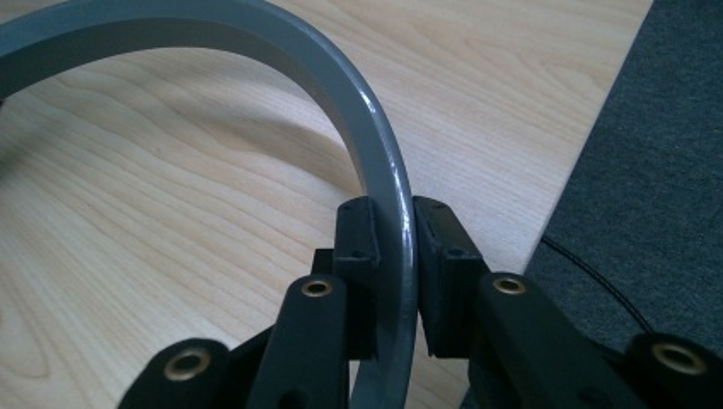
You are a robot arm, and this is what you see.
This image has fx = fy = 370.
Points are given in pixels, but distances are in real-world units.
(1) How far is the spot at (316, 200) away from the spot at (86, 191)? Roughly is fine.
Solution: 12 cm
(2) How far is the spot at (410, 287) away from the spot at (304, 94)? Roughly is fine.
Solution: 14 cm
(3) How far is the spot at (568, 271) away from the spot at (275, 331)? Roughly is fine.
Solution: 87 cm
